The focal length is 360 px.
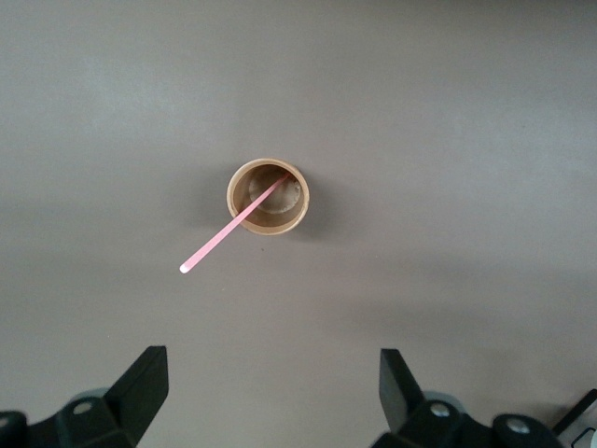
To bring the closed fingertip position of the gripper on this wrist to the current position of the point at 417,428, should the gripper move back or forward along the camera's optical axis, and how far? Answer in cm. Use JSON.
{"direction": "back", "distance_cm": 6.7}

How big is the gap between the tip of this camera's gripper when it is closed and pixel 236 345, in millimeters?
396

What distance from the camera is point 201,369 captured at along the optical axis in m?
0.54

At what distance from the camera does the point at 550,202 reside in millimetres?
494

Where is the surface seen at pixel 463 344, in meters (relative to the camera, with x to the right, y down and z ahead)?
(0.240, 0.177, 0.531)

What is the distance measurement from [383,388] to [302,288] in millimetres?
379

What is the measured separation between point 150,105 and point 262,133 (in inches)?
6.00

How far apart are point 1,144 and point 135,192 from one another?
0.624 feet

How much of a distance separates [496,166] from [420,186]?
10.7 centimetres

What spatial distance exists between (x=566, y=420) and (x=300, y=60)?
2.170ft

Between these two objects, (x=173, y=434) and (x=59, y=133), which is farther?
(x=173, y=434)

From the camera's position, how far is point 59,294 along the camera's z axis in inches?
20.50

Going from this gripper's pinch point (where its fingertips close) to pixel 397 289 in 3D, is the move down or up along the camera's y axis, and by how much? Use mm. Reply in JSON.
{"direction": "down", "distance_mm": 32}

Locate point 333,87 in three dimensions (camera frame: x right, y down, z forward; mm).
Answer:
(43, -181, 471)

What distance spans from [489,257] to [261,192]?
1.089ft

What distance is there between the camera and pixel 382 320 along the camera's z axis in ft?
1.72

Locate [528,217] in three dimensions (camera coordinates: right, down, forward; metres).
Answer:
(0.317, -0.010, 0.498)

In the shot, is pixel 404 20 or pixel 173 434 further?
pixel 173 434

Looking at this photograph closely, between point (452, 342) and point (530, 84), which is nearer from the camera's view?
point (530, 84)

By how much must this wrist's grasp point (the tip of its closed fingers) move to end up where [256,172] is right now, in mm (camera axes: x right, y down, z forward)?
(-45, -126, 286)

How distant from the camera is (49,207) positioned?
19.65 inches

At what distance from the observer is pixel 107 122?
18.87 inches

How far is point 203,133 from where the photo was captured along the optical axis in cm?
48.1

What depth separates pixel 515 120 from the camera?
0.48 m

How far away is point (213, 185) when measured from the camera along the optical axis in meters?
0.49
